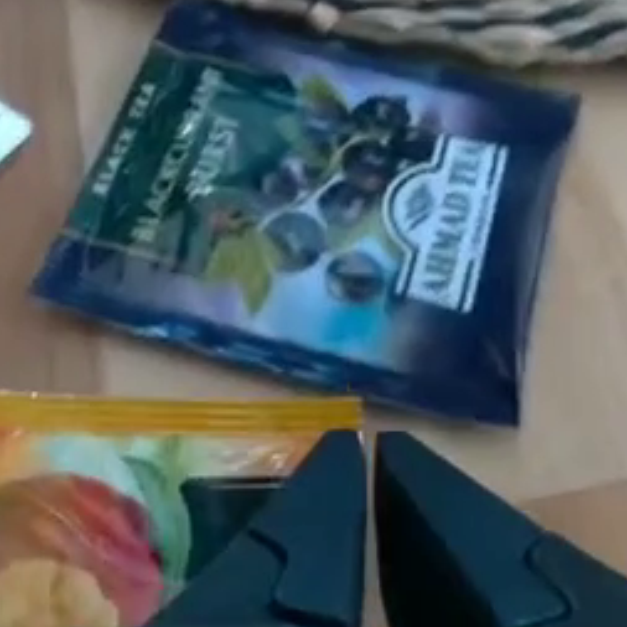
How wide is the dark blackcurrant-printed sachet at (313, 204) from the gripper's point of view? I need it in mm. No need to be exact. 75 millimeters.
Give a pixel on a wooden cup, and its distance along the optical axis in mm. Not in this picture.
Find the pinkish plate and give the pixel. Not in this picture.
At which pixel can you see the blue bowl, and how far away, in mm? Not in the image.
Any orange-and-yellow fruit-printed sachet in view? Yes.
